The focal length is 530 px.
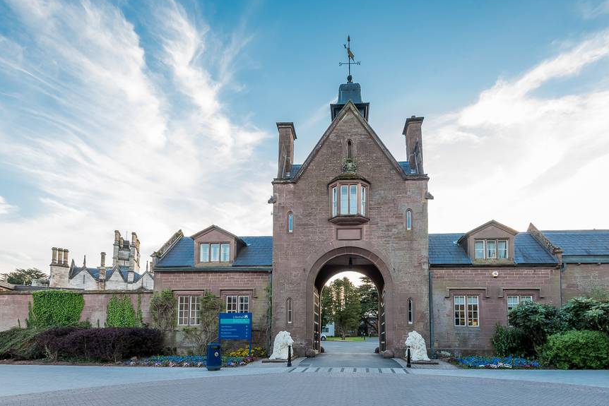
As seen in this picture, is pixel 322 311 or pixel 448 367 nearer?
pixel 448 367

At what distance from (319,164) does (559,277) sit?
48.3 feet

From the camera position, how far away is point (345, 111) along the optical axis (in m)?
31.3

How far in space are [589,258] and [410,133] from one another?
480 inches

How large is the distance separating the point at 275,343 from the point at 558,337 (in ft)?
42.5

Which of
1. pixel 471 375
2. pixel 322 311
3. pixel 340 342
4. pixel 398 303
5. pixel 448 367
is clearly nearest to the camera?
pixel 471 375

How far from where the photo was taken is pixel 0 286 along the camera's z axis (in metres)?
47.6

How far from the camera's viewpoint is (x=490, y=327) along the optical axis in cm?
2886

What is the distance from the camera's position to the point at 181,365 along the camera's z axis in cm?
2373

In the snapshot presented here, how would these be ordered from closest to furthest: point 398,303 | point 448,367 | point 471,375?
point 471,375 → point 448,367 → point 398,303

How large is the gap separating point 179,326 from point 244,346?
12.9 ft

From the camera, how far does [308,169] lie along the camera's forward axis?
101 feet

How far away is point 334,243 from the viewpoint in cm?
2968

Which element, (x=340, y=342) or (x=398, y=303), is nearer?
(x=398, y=303)

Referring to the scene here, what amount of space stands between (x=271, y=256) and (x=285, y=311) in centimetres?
386

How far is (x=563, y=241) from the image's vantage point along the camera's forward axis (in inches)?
1229

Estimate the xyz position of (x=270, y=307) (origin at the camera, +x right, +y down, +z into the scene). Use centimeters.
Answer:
(-193, 590, 3001)

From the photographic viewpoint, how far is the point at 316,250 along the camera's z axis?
29.7m

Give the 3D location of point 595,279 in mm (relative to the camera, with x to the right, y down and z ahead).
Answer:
(16073, 4256, 29390)

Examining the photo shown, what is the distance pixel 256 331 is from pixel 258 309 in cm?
121

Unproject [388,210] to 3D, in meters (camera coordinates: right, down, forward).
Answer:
(4.69, 0.39, 29.70)

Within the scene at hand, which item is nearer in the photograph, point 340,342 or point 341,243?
point 341,243

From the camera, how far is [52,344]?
25.8m
